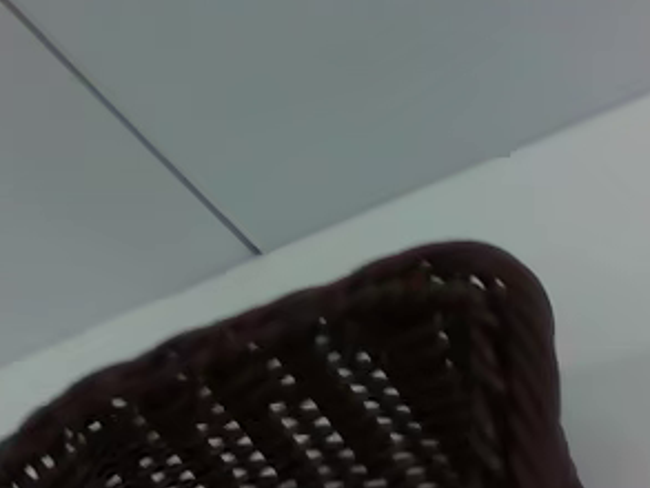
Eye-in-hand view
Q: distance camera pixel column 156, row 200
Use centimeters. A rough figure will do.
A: 52
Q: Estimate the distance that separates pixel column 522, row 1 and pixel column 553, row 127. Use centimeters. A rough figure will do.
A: 6
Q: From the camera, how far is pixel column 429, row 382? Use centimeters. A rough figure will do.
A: 32
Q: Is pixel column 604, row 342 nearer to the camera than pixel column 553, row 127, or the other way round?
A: pixel column 604, row 342
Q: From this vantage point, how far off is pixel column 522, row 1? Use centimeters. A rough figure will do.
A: 44
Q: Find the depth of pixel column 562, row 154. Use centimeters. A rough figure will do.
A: 47
